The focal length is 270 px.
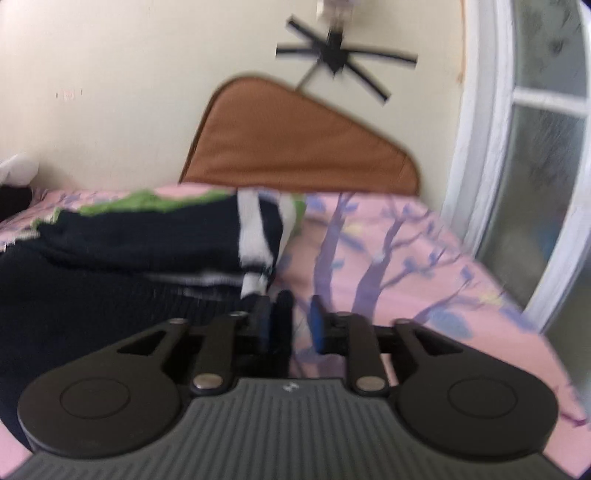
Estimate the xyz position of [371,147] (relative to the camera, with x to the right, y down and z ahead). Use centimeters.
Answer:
(11.3, -14.8, 39.4)

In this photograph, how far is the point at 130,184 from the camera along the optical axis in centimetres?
41.1

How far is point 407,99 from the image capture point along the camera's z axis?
0.367m

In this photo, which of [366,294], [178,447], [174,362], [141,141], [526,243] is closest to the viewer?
[178,447]

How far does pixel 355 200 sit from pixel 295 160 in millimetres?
105

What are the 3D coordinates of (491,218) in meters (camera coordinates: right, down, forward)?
(0.307, -0.041, 0.355)

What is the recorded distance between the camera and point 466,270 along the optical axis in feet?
0.774

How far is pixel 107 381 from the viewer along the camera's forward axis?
4.8cm

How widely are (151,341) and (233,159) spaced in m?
0.354

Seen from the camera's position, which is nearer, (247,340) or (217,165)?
(247,340)

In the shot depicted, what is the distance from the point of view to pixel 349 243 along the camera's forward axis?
258 mm

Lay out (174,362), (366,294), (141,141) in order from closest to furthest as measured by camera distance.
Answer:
(174,362) < (366,294) < (141,141)

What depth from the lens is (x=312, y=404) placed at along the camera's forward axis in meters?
0.050

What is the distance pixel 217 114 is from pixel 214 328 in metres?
0.375

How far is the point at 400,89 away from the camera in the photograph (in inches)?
14.23

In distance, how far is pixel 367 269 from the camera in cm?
22.2

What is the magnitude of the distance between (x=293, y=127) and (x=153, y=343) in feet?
1.207

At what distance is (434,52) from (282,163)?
0.326 meters

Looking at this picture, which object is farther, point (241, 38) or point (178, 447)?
point (241, 38)

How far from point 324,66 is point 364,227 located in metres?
0.257

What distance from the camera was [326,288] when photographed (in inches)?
7.77

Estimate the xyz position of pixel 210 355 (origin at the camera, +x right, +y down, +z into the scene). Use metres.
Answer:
(-0.023, 0.030, 0.067)

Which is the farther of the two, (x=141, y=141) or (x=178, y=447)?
(x=141, y=141)
